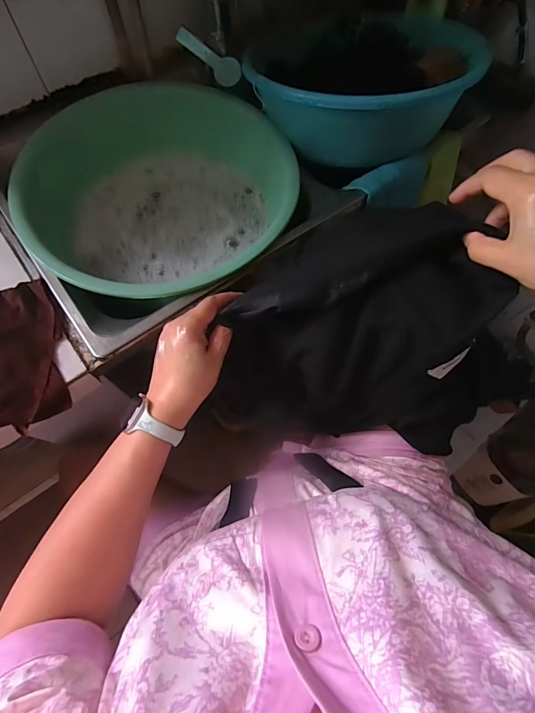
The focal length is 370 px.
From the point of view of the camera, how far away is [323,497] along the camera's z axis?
0.32 m

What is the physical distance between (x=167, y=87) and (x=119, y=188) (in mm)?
198

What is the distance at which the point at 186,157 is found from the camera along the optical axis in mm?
690

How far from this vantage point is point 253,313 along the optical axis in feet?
1.26

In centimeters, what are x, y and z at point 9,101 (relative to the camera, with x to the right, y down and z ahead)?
(-39.9, -39.6, 57.2)

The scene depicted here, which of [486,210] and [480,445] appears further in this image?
[480,445]

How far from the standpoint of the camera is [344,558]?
257 millimetres

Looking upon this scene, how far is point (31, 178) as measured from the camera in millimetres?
526

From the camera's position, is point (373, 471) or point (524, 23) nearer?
point (373, 471)

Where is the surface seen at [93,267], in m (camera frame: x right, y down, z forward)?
(-0.273, -0.140, 0.580)

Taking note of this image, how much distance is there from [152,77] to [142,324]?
476 millimetres

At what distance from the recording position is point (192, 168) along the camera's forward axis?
2.234 ft

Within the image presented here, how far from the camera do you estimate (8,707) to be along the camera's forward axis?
0.738 feet

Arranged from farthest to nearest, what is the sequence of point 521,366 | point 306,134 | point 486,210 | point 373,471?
point 521,366 → point 306,134 → point 373,471 → point 486,210

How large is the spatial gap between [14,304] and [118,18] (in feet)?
1.56

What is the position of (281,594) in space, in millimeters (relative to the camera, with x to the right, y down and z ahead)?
(9, 160, 248)

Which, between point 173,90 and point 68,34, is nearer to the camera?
point 68,34

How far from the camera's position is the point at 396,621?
20.3cm

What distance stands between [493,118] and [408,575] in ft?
2.41

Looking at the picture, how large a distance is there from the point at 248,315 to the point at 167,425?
0.14 metres

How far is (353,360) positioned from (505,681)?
0.893ft

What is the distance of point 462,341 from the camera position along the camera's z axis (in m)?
0.35

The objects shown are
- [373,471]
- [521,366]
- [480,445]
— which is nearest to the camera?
[373,471]
